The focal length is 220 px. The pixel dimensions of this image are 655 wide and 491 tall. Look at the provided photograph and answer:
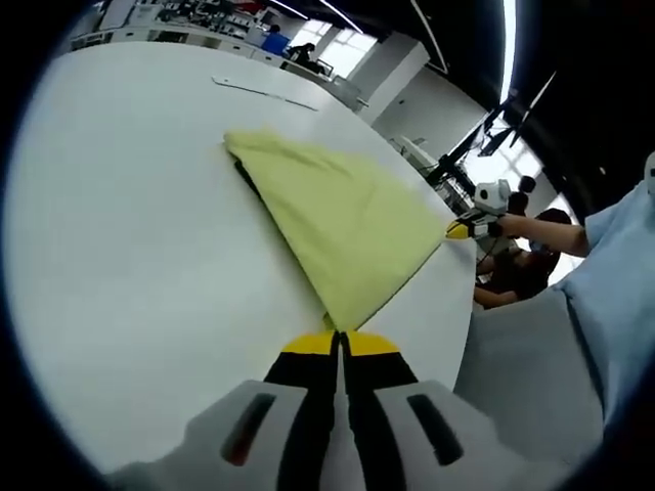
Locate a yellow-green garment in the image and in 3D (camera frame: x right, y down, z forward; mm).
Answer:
[343, 220], at (5, -19, 209)

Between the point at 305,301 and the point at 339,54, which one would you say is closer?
the point at 305,301

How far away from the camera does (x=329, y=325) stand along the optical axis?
0.131m

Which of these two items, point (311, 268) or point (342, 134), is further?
point (342, 134)

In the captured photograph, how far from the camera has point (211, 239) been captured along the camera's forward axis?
11.7 cm

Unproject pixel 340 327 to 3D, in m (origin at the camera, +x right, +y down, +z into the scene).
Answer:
(0.001, 0.056, 0.131)

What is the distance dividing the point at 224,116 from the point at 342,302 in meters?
0.262

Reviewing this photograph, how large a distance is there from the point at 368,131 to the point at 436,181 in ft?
1.663

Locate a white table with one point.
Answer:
(133, 266)

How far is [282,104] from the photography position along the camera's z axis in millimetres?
373

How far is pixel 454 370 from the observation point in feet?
0.561

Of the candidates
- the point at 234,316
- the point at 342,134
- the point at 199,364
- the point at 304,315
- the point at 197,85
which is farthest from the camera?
the point at 342,134

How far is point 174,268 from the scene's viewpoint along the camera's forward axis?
0.091 m

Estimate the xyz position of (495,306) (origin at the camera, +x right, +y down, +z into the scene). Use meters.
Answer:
(0.668, 0.279, 0.702)

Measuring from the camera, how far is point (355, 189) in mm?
277

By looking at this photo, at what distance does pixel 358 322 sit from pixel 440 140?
16.212ft

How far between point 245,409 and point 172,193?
138 mm

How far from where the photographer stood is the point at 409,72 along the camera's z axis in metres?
3.204

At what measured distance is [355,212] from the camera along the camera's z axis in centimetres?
23.5
